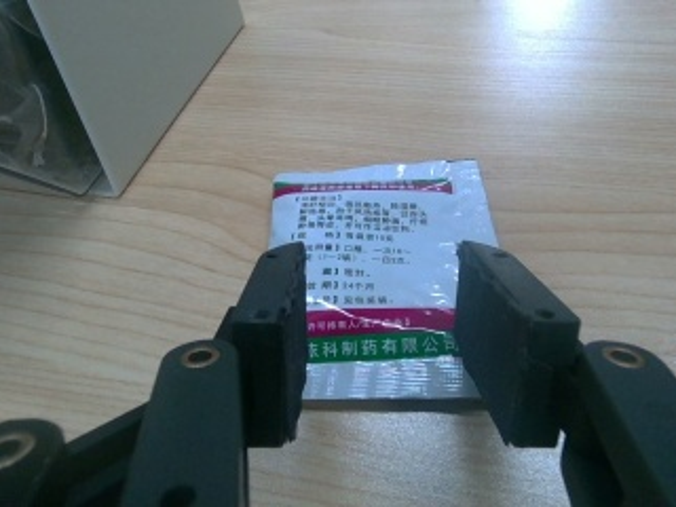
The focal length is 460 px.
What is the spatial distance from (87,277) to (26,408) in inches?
1.72

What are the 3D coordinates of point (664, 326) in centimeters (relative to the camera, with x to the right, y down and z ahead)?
(8.7, 1.9, 12.1)

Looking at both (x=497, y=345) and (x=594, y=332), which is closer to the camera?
(x=497, y=345)

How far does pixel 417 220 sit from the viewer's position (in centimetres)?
14.2

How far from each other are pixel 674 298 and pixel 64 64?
0.632 ft

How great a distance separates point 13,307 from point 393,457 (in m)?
0.131

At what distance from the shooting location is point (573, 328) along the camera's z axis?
67 millimetres

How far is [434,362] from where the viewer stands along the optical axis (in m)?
0.117

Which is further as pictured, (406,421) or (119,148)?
(119,148)

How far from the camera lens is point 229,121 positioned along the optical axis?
0.194 meters

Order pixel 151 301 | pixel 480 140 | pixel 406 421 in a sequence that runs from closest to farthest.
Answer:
pixel 406 421
pixel 151 301
pixel 480 140

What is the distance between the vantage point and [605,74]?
0.590ft

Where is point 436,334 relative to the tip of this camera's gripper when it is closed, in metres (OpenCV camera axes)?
(0.016, 0.015, 0.008)

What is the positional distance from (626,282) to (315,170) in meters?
0.107

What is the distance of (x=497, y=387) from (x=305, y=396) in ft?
0.181

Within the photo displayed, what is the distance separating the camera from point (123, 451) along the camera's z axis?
6.4 cm

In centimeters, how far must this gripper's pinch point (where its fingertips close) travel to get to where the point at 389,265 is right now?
2.2

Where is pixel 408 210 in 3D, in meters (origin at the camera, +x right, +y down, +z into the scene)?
(0.022, -0.014, 0.145)

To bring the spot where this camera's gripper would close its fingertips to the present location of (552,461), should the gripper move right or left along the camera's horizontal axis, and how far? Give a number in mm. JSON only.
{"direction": "right", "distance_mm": 40}

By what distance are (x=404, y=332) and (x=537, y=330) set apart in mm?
56

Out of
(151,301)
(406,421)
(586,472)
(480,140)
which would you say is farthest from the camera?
(480,140)

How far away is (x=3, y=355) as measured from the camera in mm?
142

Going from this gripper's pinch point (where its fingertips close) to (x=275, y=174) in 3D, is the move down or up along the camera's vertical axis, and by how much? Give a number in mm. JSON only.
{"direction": "up", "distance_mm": 36}

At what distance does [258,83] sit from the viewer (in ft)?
0.680

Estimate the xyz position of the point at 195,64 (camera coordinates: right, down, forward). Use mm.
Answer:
(-64, -85, 206)

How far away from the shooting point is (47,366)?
137mm
